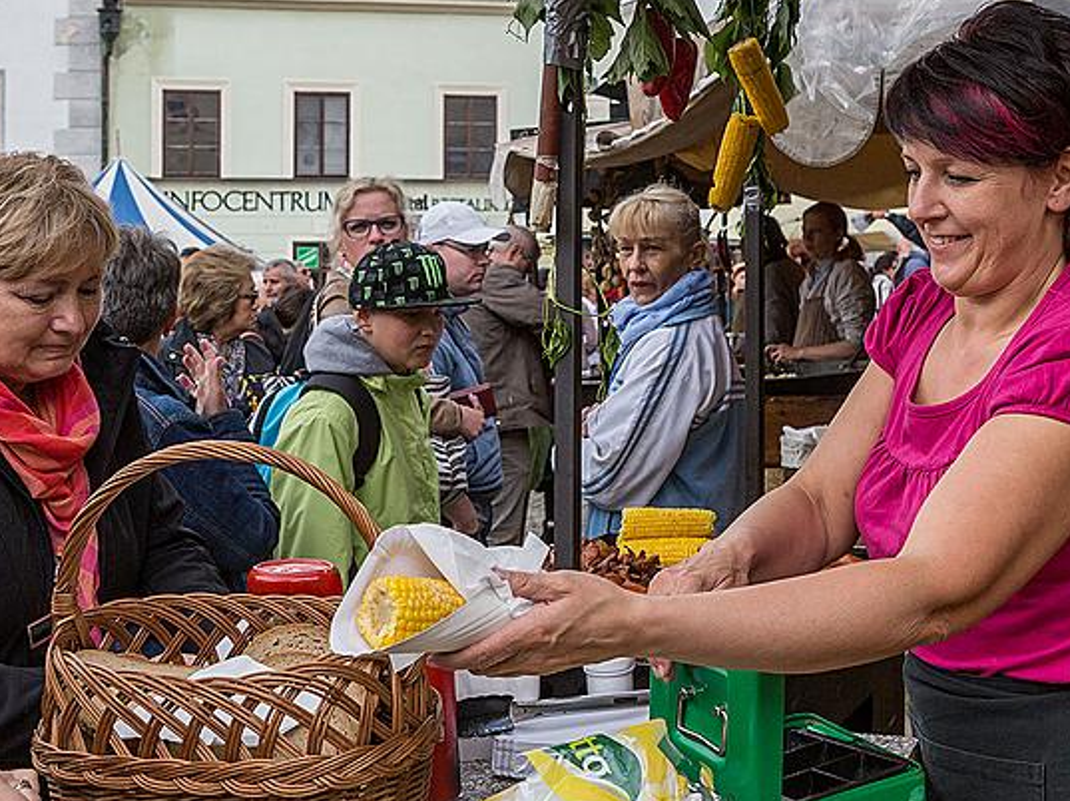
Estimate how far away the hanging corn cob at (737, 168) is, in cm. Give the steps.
Edges: (747, 114), (719, 212)
Physical size ≈ 22.9 cm
Apparent size = √((747 − 719)² + (212 − 114)²) = 102 px
Focal length ≈ 1470 px
Distance from the camera = focal length × physical size / apparent size = 1470 × 22.9 / 102 = 330.0 cm
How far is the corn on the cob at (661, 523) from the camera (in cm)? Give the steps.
Edges: (620, 523), (716, 523)
Physical size ≈ 19.9 cm
Apparent size = 716 − 620 = 96 px
Distance from the camera = focal length × physical size / apparent size = 1470 × 19.9 / 96 = 304.7 cm
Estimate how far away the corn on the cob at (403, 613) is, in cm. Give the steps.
Edges: (359, 634), (450, 583)
Physical size ≈ 10.5 cm
Apparent size = √((450 − 359)² + (634 − 583)²) = 104 px
Distance from the camera = focal length × physical size / apparent size = 1470 × 10.5 / 104 = 148.4 cm
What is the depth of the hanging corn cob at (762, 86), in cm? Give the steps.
Edges: (740, 41), (777, 134)
Physical size ≈ 18.8 cm
Apparent size = √((777 − 740)² + (134 − 41)²) = 100 px
Distance from the camera = focal length × physical size / apparent size = 1470 × 18.8 / 100 = 276.4 cm
